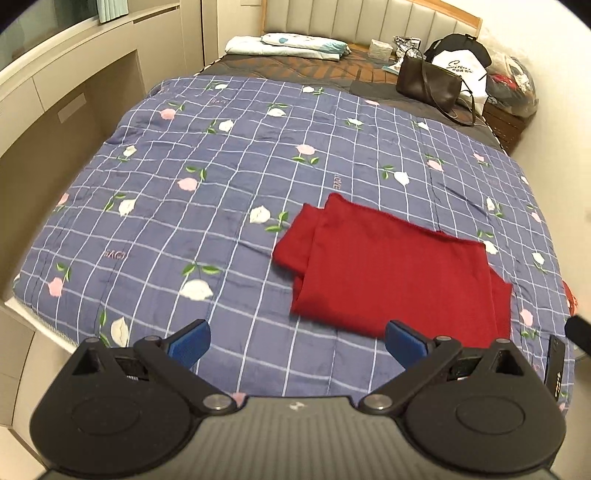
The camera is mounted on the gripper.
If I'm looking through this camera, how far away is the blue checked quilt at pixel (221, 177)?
Roughly 61.4 cm
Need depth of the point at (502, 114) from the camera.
Roughly 139.6 cm
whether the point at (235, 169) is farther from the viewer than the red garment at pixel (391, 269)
Yep
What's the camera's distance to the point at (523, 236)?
Roughly 62.2 cm
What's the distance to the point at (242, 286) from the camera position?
Roughly 47.3 cm
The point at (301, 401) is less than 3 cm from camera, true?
Nope
